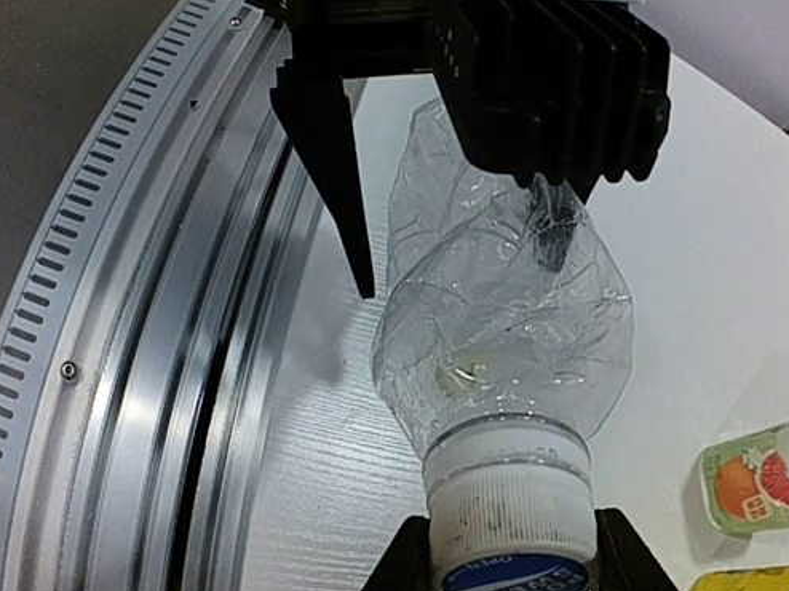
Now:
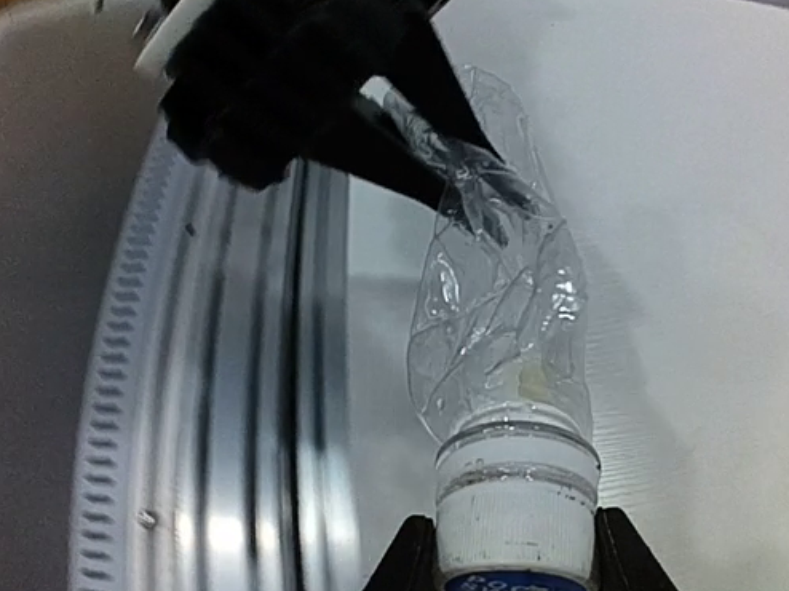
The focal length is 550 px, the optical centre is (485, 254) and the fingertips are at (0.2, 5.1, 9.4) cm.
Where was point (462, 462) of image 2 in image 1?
[483, 445]
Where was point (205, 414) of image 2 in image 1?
[153, 286]
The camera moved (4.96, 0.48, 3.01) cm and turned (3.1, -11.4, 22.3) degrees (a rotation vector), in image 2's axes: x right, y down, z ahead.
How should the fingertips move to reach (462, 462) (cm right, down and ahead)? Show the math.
Match in image 1: (483, 445)
Lens distortion: small
Corrected for the turn = (483, 445) rotated by (-3.1, 11.4, -22.3) degrees = (676, 449)
Parallax in x = 676 - 462 = 214 px
Pixels from centre = 676 - 485 = 191 px
Depth = (focal length * move right - pixels from centre * move ahead) / parallax = (550 * 4.96 - 191 * 3.01) / 214 = (2728 - 574.91) / 214 = 2153.09 / 214 = 10.1 cm
Right of the camera ~ -0.4 cm
Down from the camera ~ 4.0 cm
From the fingertips = (right, down, depth) - fingertips = (-0.4, 4.0, 10.1) - (0.2, 5.1, 9.4) = (-0.6, -1.1, 0.7) cm
If I closed now, would that point be between the fingertips? maybe
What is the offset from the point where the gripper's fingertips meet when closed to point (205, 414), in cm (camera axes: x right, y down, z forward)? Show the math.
Match in image 1: (153, 286)
Lens distortion: large, but it mostly cancels out here
Corrected for the turn = (153, 286) rotated by (-3.1, 11.4, -22.3) degrees = (321, 406)
Parallax in x = 321 - 205 = 116 px
Pixels from centre = 321 - 485 = -164 px
Depth = (focal length * move right - pixels from centre * move ahead) / parallax = (550 * 4.96 - (-164) * 3.01) / 116 = (2728 - (-493.64)) / 116 = 3221.64 / 116 = 27.8 cm
Right of the camera ~ -16.0 cm
Down from the camera ~ 9.1 cm
From the fingertips = (right, down, depth) - fingertips = (-16.0, 9.1, 27.8) - (0.2, 5.1, 9.4) = (-16.2, 4.0, 18.4) cm
If I closed now, would that point be between the fingertips? no
